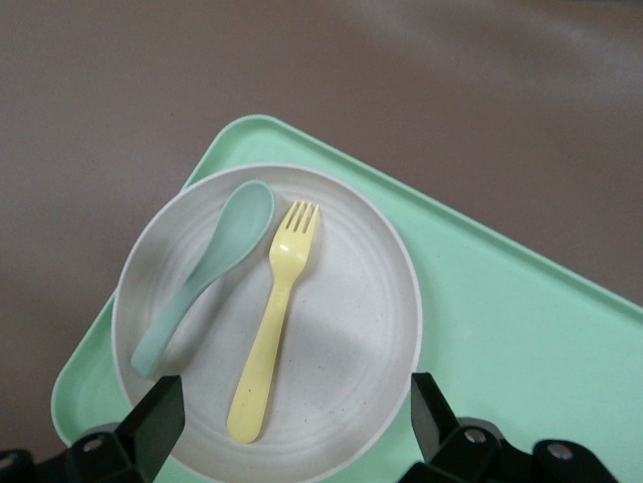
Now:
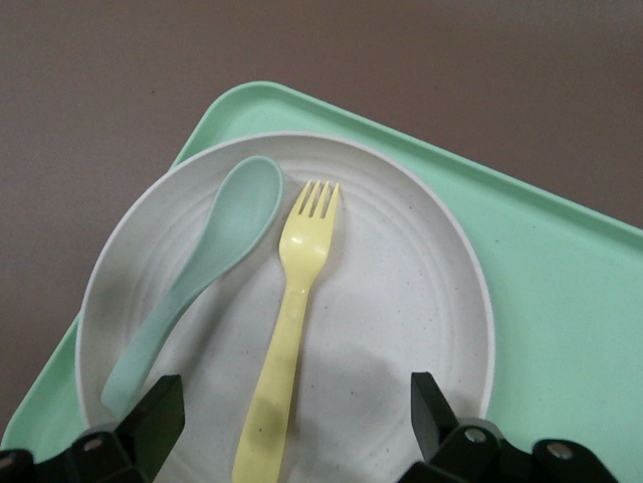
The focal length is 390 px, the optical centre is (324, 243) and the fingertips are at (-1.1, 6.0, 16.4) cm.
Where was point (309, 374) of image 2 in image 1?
[288, 351]
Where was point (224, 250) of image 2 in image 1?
[227, 253]
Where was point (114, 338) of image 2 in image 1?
[140, 317]
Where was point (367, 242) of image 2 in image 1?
[338, 252]
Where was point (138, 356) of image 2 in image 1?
[159, 332]
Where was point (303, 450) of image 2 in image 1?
[281, 406]
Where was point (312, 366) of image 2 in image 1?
[291, 345]
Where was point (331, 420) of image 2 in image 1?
[302, 385]
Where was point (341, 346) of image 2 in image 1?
[313, 331]
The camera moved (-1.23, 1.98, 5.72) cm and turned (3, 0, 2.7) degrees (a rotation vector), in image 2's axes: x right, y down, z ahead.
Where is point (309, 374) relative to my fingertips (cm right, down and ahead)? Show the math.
In image 1: (288, 351)
Lens distortion: small
With the camera's turn undone = (288, 351) rotated by (-3, 0, -2.7) degrees = (293, 375)
Disparity in x = 293 - 309 = -16 px
Pixels from centre = 293 - 324 = -31 px
Depth = (focal length * move right - pixels from centre * move ahead) / disparity = (390 * (-1.23) - (-31) * 5.72) / (-16) = (-479.7 - (-177.32)) / (-16) = -302.38 / (-16) = 18.9 cm
Right of the camera = (x - centre x) * depth / focal length = (309 - 324) * 18.9 / 390 = -0.7 cm
Down from the camera = (y - centre y) * depth / focal length = (374 - 243) * 18.9 / 390 = 6.3 cm
Offset = (right, down, depth) - fingertips = (-0.7, 6.3, 18.9) - (-1.1, 6.0, 16.4) = (0.4, 0.3, 2.5) cm
Is that point where the fingertips would close? no
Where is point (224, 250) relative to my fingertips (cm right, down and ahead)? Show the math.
In image 1: (227, 253)
Lens distortion: small
With the camera's turn undone = (227, 253) rotated by (-3, 0, -2.7) degrees = (228, 278)
Disparity in y = 278 - 250 = 28 px
Pixels from centre = 278 - 243 = 35 px
Depth = (focal length * move down - pixels from centre * move ahead) / disparity = (390 * 1.98 - 35 * 5.72) / 28 = (772.2 - 200.2) / 28 = 572 / 28 = 20.4 cm
Right of the camera = (x - centre x) * depth / focal length = (224 - 324) * 20.4 / 390 = -5.2 cm
Down from the camera = (y - centre y) * depth / focal length = (250 - 243) * 20.4 / 390 = 0.4 cm
Offset = (right, down, depth) - fingertips = (-5.2, 0.4, 20.4) - (-1.1, 6.0, 16.4) = (-4.1, -5.6, 4.0) cm
Is that point where the fingertips would close? no
